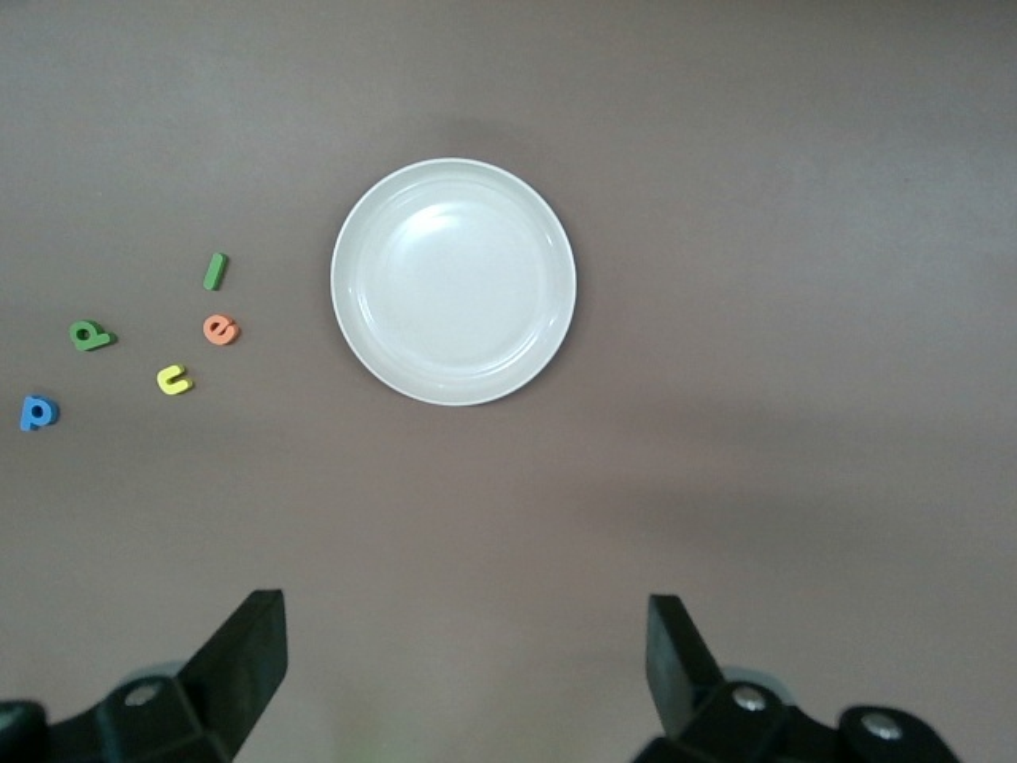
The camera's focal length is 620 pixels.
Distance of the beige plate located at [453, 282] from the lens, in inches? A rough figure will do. 20
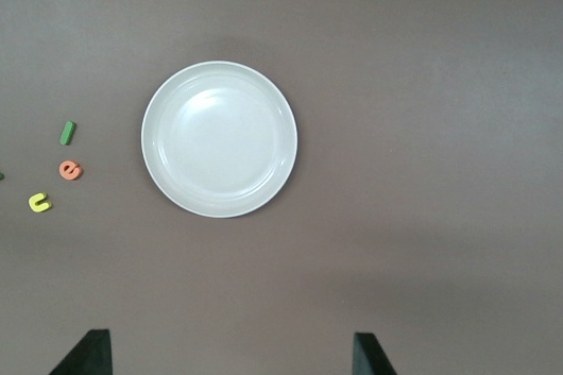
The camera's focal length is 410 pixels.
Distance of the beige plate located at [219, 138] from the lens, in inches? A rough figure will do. 21
